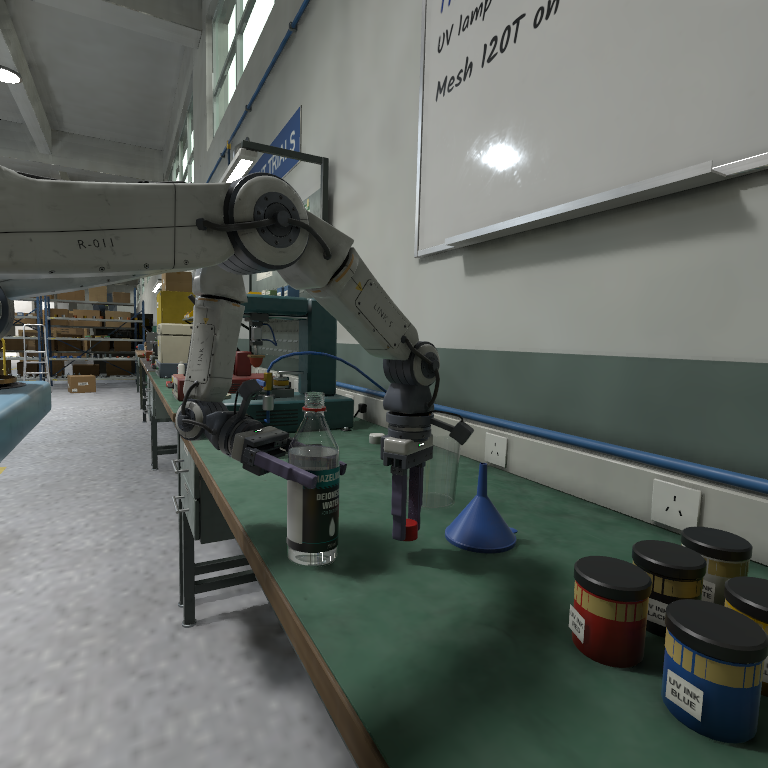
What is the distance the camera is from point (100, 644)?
179.2cm

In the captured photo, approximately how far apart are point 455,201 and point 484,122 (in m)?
0.216

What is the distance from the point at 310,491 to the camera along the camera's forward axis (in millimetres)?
653

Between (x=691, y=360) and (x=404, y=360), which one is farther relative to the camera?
(x=691, y=360)

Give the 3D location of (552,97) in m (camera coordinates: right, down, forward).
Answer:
(0.386, -0.657, 1.091)

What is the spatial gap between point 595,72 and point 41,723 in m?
2.261

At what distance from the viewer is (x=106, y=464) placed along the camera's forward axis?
13.916 ft

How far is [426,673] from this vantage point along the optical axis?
1.510 ft

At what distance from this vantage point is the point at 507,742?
1.257 ft

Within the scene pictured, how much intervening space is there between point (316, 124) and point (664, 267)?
2.098 meters

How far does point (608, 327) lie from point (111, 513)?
10.566 ft

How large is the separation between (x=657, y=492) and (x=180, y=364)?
10.409ft

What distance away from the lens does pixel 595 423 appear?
1019 millimetres

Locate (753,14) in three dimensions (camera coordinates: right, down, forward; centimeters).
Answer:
(57.7, -57.7, 74.3)

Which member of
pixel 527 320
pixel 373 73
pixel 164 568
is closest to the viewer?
pixel 527 320

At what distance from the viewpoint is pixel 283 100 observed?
114.91 inches

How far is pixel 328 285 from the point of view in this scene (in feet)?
1.772

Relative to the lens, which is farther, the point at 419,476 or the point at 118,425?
the point at 118,425

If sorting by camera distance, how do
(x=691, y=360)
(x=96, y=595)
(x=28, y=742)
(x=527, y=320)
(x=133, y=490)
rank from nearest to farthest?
(x=691, y=360), (x=527, y=320), (x=28, y=742), (x=96, y=595), (x=133, y=490)

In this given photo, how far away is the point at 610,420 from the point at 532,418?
0.709ft

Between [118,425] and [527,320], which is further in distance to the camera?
[118,425]

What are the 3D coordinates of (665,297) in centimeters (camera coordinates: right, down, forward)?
(52.4, -16.1, 88.4)

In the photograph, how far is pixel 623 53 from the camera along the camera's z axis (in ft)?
3.068
